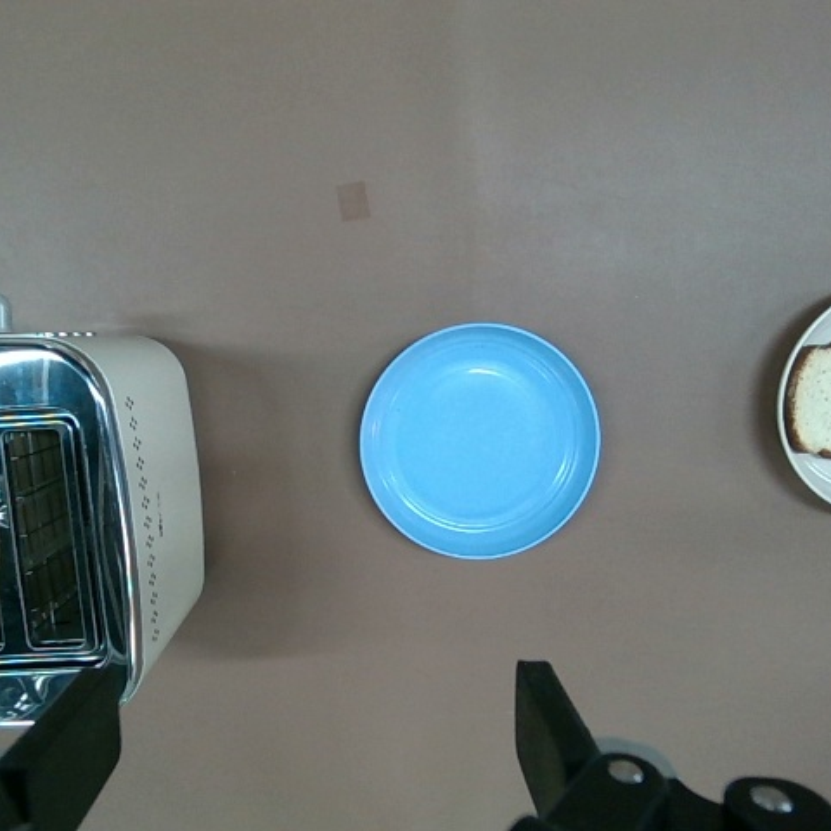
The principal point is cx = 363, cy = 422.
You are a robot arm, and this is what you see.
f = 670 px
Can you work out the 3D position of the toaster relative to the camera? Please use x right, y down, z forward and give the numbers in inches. (-6.8, -0.1, 15.7)
